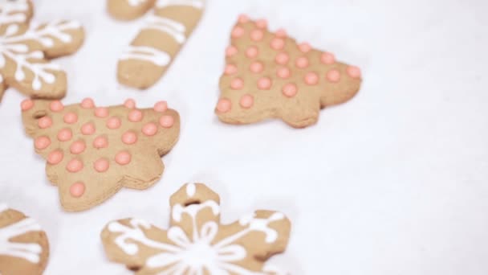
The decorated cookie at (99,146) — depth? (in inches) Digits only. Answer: 14.8
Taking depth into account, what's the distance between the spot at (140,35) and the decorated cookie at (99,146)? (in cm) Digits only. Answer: 7.0
